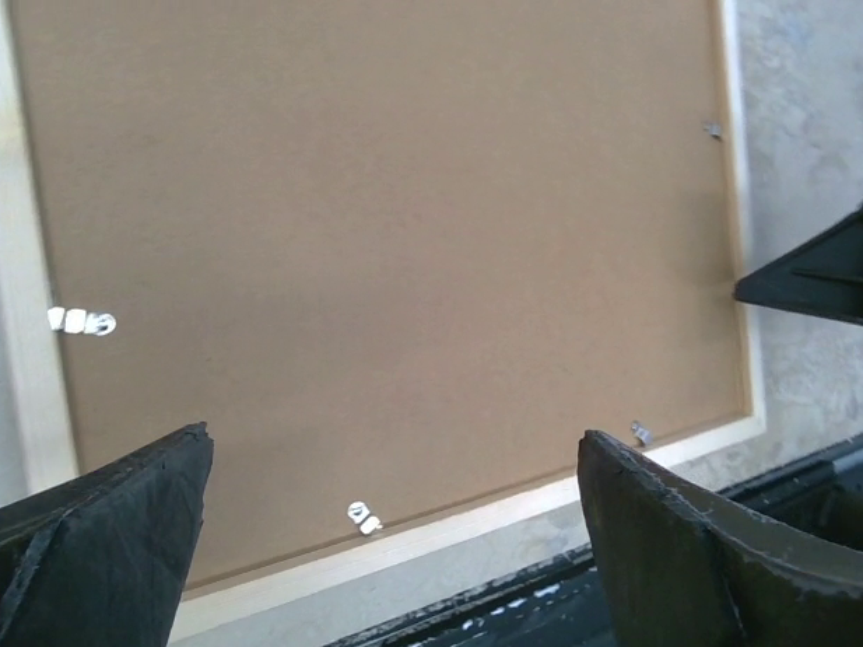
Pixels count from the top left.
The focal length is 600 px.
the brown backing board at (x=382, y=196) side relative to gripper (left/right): left
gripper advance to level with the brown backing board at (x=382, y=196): 166 mm
